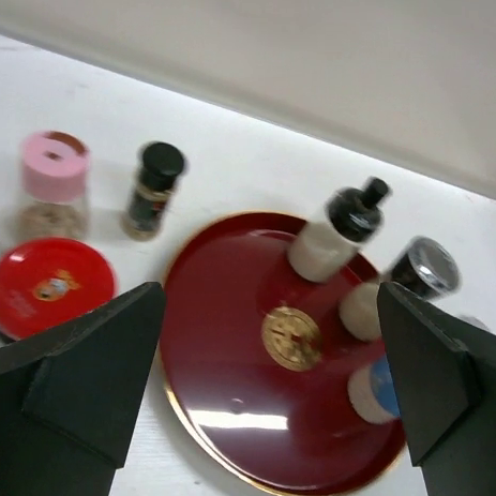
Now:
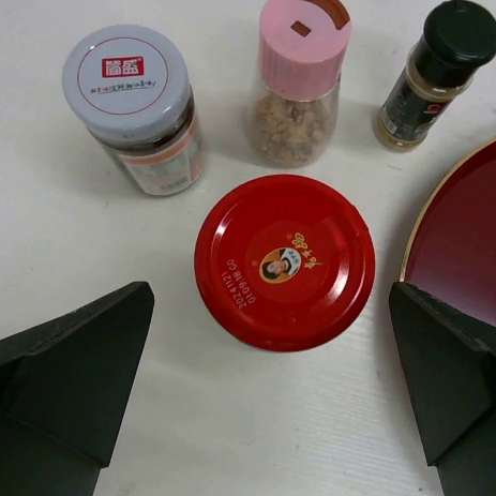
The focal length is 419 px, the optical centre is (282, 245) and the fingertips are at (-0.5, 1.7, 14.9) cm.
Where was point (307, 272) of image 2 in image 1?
[72, 291]
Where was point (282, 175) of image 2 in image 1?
[48, 239]
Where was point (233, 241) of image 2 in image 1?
[13, 278]
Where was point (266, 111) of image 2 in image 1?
[29, 218]
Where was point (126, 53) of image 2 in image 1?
out of view
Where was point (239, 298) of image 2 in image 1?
[21, 311]
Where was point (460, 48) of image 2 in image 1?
[162, 168]
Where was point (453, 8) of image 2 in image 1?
[153, 145]
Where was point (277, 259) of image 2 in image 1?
[48, 286]
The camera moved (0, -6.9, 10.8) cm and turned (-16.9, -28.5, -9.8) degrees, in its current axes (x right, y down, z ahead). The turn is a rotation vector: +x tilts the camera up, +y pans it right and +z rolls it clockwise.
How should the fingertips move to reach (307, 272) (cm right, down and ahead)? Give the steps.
In image 1: (72, 291)
Lens distortion: small
Without the rotation = (72, 291) rotated by (16.9, 28.5, 9.8) degrees = (301, 150)
Disparity in y = 150 - 272 = -122 px
Pixels from centre = 150 - 245 = -95 px
Depth = (focal length * move down - pixels from centre * move ahead) / disparity = (419 * (-6.9) - (-95) * 10.8) / (-122) = (-2891.1 - (-1026)) / (-122) = -1865.1 / (-122) = 15.3 cm
Right of the camera = (x - centre x) * depth / focal length = (307 - 282) * 15.3 / 419 = 0.9 cm
Down from the camera = (y - centre y) * depth / focal length = (272 - 245) * 15.3 / 419 = 1.0 cm
From the fingertips = (right, down, depth) - fingertips = (0.9, 1.0, 15.3) - (-0.5, 1.7, 14.9) = (1.4, -0.7, 0.4) cm
Between the fingers? maybe
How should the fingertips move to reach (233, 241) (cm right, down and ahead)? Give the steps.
In image 1: (13, 278)
Lens distortion: small
Without the rotation = (13, 278) rotated by (16.9, 28.5, 9.8) degrees = (256, 132)
Disparity in y = 132 - 241 = -109 px
Pixels from centre = 132 - 245 = -113 px
Depth = (focal length * move down - pixels from centre * move ahead) / disparity = (419 * (-6.9) - (-113) * 10.8) / (-109) = (-2891.1 - (-1220.4)) / (-109) = -1670.7 / (-109) = 15.3 cm
Right of the camera = (x - centre x) * depth / focal length = (233 - 282) * 15.3 / 419 = -1.8 cm
Down from the camera = (y - centre y) * depth / focal length = (241 - 245) * 15.3 / 419 = -0.1 cm
From the fingertips = (right, down, depth) - fingertips = (-1.8, -0.1, 15.3) - (-0.5, 1.7, 14.9) = (-1.3, -1.8, 0.4) cm
Between the fingers? no
